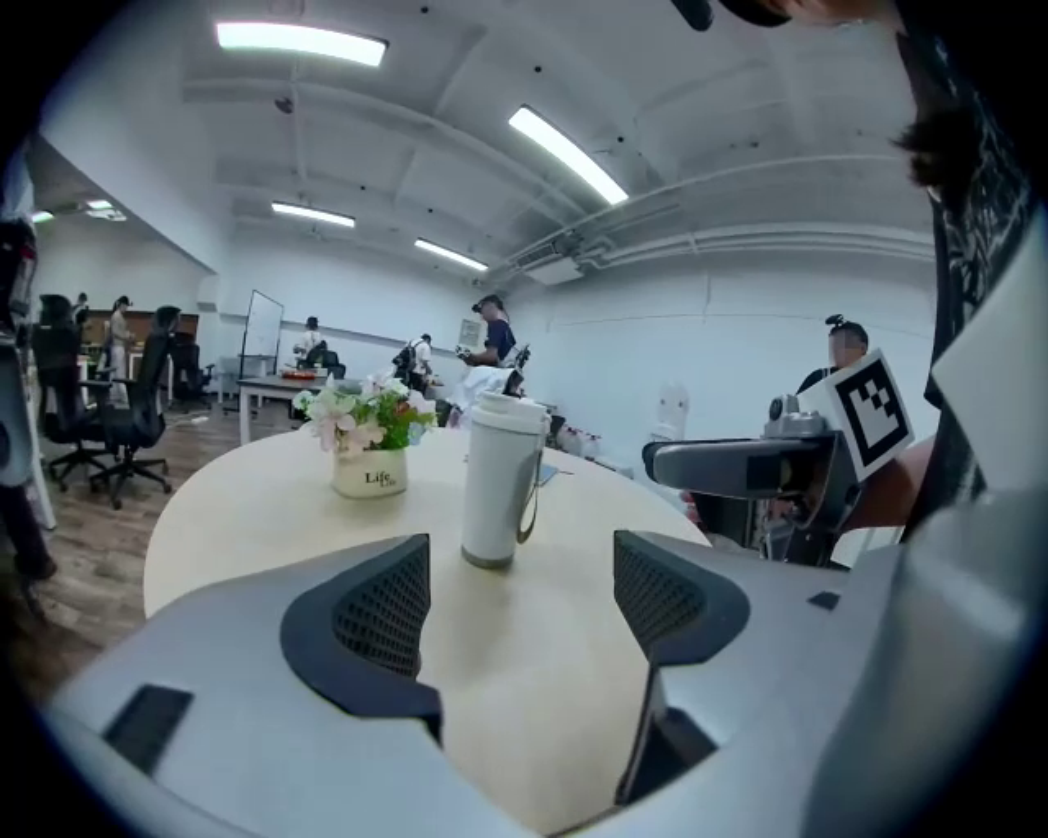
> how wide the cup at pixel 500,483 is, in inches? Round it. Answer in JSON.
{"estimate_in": 3}
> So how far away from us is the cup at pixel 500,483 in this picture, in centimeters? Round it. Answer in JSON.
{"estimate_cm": 25}
